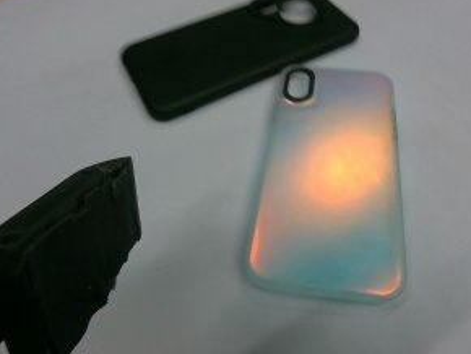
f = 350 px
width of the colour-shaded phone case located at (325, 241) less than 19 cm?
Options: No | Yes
Yes
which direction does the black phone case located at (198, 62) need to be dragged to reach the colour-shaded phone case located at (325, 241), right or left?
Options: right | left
right
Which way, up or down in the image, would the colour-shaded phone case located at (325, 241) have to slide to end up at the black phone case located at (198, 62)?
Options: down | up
up
